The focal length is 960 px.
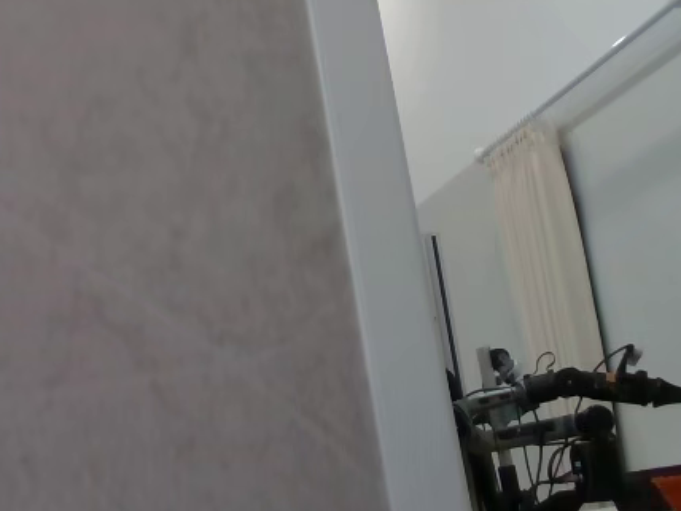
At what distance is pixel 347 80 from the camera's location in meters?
0.716

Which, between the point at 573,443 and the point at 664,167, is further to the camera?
the point at 664,167

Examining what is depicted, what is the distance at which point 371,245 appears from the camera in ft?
2.278

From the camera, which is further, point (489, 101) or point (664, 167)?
point (489, 101)

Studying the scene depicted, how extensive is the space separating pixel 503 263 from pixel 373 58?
90.21 inches

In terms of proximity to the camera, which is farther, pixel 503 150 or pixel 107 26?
pixel 503 150

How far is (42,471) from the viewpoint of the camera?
0.611 metres

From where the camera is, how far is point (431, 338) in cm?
69.4

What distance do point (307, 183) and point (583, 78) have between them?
6.681ft

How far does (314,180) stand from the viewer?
70.4cm

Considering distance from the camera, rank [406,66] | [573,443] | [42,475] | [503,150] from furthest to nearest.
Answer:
[406,66] → [503,150] → [573,443] → [42,475]

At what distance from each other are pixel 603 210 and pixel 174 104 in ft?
6.843

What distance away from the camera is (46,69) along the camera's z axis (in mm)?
663

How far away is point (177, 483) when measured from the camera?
24.93 inches

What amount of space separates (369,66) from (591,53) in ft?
6.728

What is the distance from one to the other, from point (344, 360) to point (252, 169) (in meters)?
0.152

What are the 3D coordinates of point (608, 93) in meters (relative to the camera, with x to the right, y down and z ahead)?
(0.704, -0.428, 2.571)

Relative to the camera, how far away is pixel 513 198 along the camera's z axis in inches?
110.94

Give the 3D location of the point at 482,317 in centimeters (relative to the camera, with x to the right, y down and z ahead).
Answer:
(45.1, 19.7, 308.3)

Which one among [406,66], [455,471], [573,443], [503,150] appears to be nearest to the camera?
[455,471]

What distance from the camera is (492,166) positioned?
2952 mm

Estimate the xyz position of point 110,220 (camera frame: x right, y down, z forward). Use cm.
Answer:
(-15.8, -2.4, 65.5)

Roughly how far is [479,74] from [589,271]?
0.846 m
